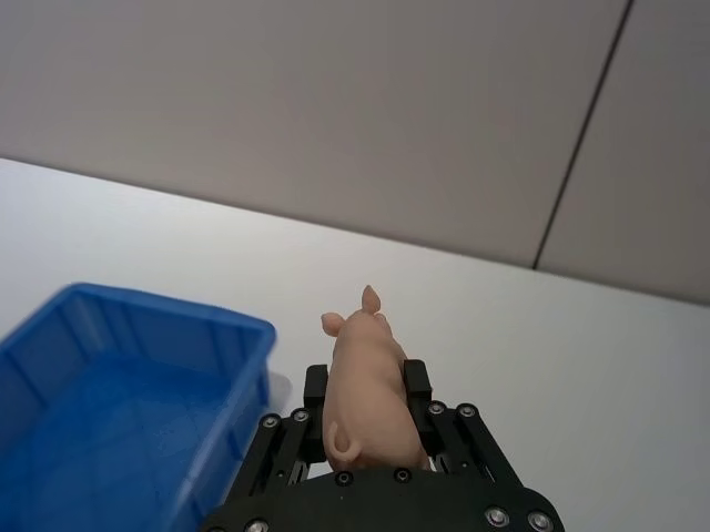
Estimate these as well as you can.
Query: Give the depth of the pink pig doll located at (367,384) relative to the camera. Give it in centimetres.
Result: It's about 14.6 centimetres away.
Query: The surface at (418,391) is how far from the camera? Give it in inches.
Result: Estimated at 6.0 inches.
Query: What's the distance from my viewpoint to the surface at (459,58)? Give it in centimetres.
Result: Roughly 39.2 centimetres from the viewpoint.
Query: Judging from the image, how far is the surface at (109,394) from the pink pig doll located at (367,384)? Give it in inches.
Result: About 11.3 inches, straight-line.
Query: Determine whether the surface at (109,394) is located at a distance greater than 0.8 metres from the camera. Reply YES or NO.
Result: NO
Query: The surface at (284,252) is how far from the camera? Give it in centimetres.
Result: It's about 49.9 centimetres away.
